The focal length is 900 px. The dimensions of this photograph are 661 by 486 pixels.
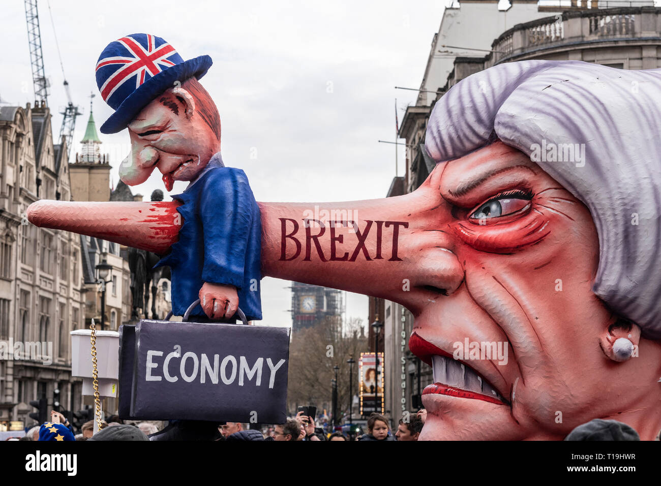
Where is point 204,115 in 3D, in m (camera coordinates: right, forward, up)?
(-0.81, 5.77, 0.82)

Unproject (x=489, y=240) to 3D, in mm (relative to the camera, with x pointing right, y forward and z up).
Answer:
(988, 5625, 13)

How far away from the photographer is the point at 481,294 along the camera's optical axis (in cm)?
557

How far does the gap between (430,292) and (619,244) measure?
1184 mm

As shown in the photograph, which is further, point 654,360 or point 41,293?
point 41,293

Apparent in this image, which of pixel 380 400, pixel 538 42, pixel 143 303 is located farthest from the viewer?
pixel 380 400

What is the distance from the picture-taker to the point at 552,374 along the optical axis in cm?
543

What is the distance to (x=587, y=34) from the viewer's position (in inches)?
1049

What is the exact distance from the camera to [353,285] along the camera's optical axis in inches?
224

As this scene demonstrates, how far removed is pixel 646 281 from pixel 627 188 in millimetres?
554

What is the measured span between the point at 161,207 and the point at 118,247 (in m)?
56.9

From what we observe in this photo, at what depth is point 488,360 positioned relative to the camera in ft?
18.2

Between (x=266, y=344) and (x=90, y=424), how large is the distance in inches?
170

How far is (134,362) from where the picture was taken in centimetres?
511

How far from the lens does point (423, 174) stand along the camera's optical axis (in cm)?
1708

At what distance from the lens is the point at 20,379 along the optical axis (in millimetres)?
39781

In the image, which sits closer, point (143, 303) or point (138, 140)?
point (138, 140)

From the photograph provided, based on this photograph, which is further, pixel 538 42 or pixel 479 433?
pixel 538 42

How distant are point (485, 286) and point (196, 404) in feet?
6.23

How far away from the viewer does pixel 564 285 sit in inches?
217

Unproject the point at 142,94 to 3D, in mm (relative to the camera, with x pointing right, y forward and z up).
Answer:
(-1157, 5559, 912)

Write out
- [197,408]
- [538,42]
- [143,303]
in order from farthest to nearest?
1. [538,42]
2. [143,303]
3. [197,408]
